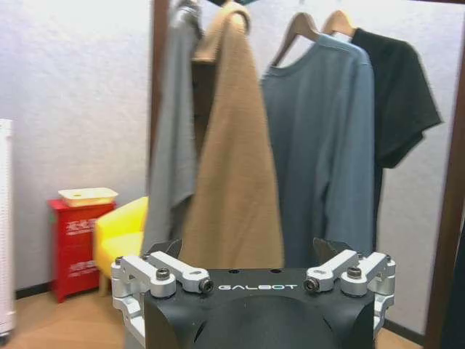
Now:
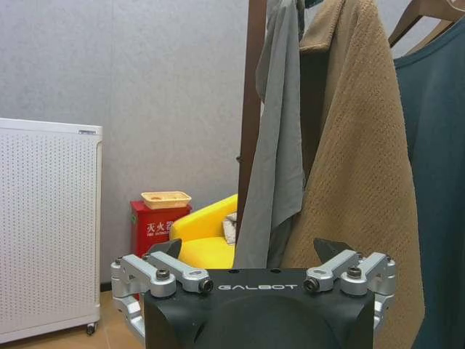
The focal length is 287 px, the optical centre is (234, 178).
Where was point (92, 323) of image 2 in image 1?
[6, 332]
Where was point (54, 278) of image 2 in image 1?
out of view
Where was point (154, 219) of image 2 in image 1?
[75, 217]
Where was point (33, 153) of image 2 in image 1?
out of view
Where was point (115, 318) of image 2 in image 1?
[32, 324]
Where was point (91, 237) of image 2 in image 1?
out of view
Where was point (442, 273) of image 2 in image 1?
[297, 241]
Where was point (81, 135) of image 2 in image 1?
out of view
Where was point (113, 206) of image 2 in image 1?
[28, 205]
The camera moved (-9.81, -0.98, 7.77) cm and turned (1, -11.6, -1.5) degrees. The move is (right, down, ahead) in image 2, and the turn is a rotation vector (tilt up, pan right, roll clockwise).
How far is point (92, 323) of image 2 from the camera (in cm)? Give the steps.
Same point in image 1: (6, 332)
Lens distortion: small
Without the rotation = (6, 332) rotated by (-1, 11.6, 1.5) degrees = (84, 314)
Shift in y = 314 − 323 = -9 px, too small to triangulate
Depth ≈ 147.8 cm
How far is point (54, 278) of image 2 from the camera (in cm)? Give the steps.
Same point in image 1: out of view, so can't triangulate
Depth ≈ 134.7 cm
